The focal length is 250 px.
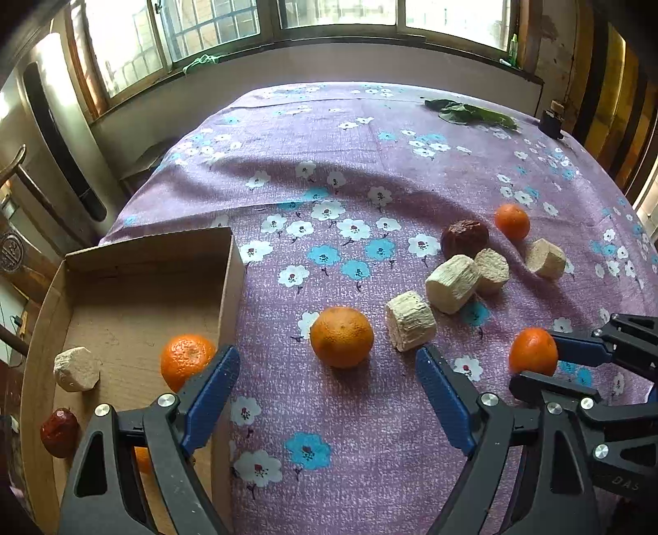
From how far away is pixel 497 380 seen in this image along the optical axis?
11.9 centimetres

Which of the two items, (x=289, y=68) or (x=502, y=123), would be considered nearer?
(x=502, y=123)

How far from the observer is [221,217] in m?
0.209

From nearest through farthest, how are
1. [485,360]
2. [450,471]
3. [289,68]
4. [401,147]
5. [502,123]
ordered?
[450,471] → [485,360] → [401,147] → [502,123] → [289,68]

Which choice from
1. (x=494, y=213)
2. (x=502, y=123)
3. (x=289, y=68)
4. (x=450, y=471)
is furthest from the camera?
(x=289, y=68)

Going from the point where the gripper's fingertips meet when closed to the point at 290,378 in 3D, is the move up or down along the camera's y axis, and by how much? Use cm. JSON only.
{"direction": "down", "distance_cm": 2.3}

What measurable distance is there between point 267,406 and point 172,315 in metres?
0.096

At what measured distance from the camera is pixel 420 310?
0.124 m

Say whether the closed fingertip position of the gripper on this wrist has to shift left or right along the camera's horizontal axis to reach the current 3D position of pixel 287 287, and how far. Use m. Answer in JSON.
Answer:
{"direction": "left", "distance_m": 0.028}

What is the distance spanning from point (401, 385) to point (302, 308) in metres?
0.077

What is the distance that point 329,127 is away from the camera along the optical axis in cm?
31.1

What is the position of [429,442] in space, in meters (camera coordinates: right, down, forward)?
(0.054, 0.088, 0.107)

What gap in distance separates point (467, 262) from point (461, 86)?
124.0 cm

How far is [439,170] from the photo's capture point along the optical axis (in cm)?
23.6

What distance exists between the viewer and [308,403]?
0.413 feet

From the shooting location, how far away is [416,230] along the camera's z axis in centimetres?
18.9

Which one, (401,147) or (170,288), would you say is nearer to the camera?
(170,288)

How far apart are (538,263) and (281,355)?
198mm

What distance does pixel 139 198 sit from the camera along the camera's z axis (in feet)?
0.820

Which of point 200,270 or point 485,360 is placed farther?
point 200,270

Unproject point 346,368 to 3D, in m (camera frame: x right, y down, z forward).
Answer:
(0.010, 0.051, 0.136)

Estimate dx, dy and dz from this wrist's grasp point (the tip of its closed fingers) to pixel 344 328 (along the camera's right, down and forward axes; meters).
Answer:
(0.008, -0.010, -0.009)

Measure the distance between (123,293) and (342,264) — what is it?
19.1 cm

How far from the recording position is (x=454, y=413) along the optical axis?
6.9cm

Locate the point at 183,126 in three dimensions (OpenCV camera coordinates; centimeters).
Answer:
(-83.0, -85.9, 107.9)

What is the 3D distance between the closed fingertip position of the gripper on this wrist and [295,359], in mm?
25

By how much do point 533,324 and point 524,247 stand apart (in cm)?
7.2
